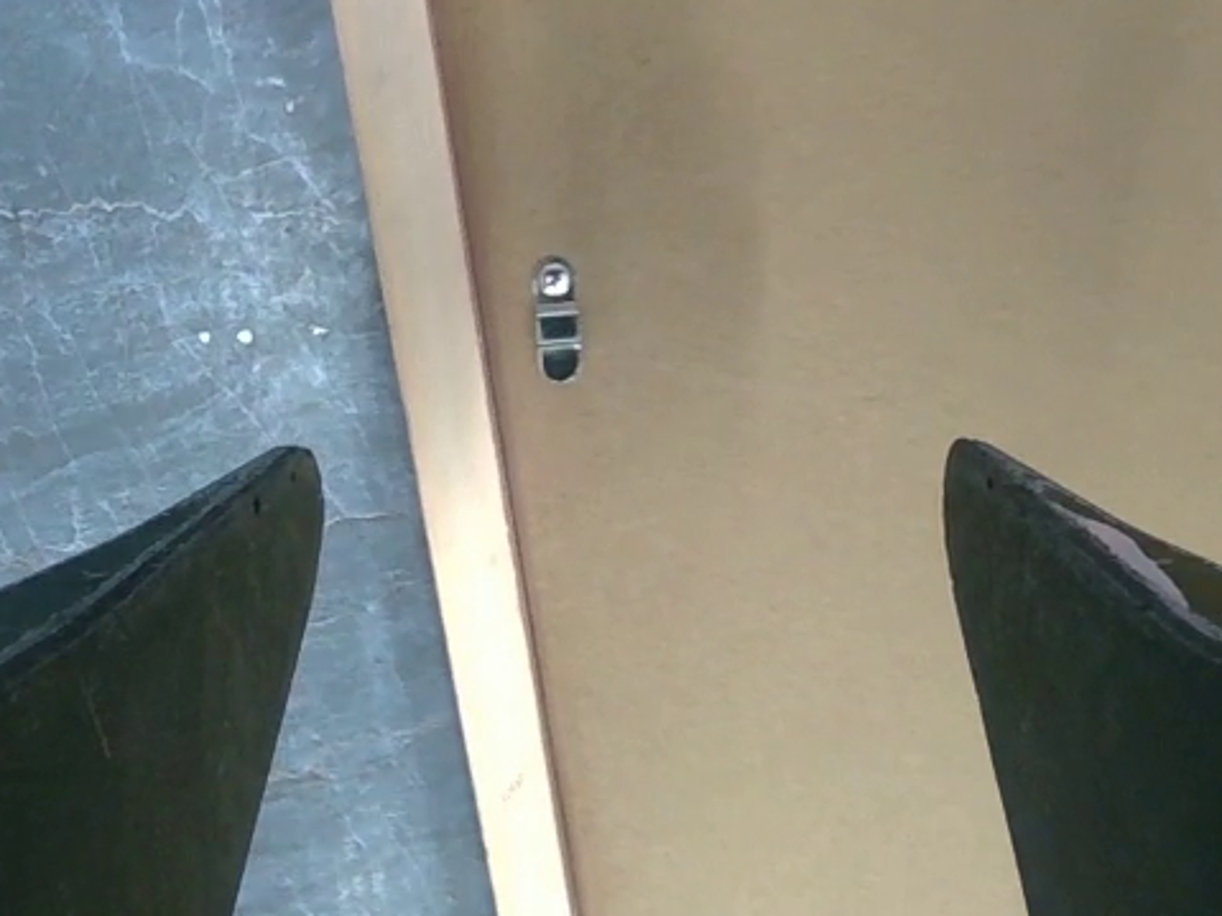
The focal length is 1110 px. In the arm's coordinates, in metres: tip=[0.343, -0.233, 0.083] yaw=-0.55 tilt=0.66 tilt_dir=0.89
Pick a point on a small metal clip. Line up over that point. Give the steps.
Small metal clip: at (554, 274)
Spot straight below the gripper: (595, 349)
Error right in the picture ≈ -0.008 m
Error up in the picture ≈ 0.015 m
Picture right, in the arm's axes = (cos(yaw), sin(yaw)) = (cos(-0.55), sin(-0.55)) = (0.853, -0.523)
Picture up, in the arm's axes = (-sin(yaw), cos(yaw)) = (0.523, 0.853)
Move = error right × picture right + error up × picture up = -0.008 × (0.853, -0.523) + 0.015 × (0.523, 0.853) = (0.001, 0.017) m
New position = tip + move = (0.343, -0.233) + (0.001, 0.017) = (0.344, -0.216) m
Length of the move = √(0.001² + 0.017²) = 0.017 m
Lined up to begin with (within 0.02 m)? 0.017 < 0.02, so yes
